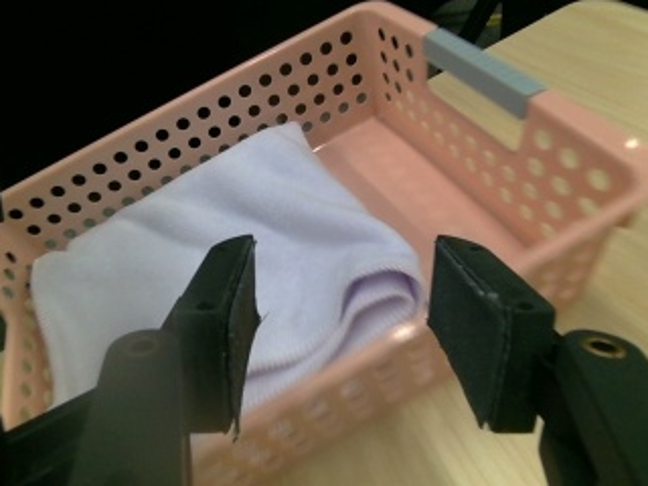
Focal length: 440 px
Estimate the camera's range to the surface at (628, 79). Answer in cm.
approx. 29.3 centimetres
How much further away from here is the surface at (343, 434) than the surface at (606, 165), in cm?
approx. 3.3 centimetres
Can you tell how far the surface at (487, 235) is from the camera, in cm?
approx. 25.0 centimetres
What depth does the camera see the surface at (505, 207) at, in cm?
approx. 24.0 centimetres
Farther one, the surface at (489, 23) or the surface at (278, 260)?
the surface at (489, 23)
